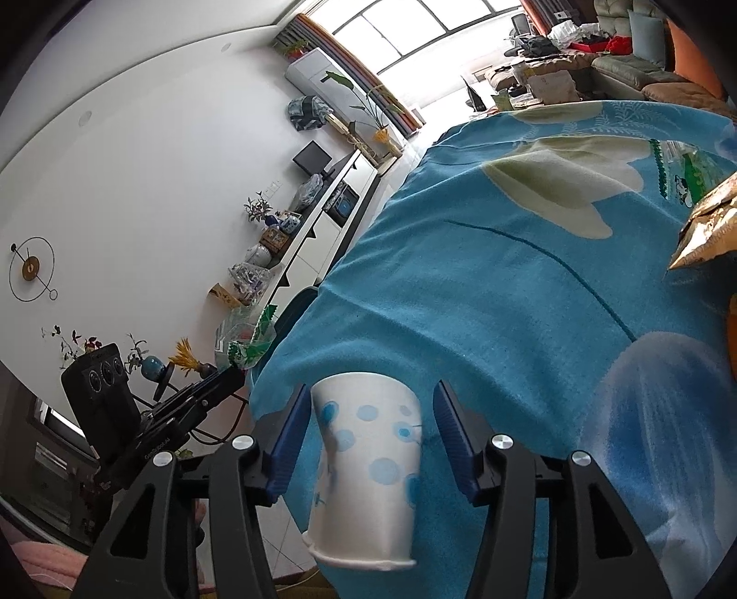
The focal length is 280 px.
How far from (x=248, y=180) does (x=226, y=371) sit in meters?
2.283

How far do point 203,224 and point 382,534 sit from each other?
2.100 meters

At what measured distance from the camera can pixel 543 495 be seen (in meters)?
0.062

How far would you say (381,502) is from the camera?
0.084 meters

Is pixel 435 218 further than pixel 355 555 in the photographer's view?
Yes

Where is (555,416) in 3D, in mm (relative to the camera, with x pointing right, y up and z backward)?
(74, -39, -92)

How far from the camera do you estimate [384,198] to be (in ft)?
7.649

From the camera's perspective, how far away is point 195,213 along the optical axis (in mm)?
1603

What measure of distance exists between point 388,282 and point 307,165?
2.625 metres

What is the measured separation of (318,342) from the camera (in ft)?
0.773

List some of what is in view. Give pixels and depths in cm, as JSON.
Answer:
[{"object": "white paper cup", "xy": [369, 470], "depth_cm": 9.2}]

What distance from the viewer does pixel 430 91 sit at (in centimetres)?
325.2

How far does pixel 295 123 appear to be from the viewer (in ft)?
7.809

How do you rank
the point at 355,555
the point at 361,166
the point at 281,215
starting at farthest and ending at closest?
the point at 361,166 > the point at 281,215 > the point at 355,555

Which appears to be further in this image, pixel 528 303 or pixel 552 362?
pixel 528 303

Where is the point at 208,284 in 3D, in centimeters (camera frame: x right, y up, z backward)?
(-107.6, 23.0, -164.6)

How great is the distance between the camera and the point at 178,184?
1.512 m

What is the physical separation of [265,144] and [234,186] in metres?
0.623
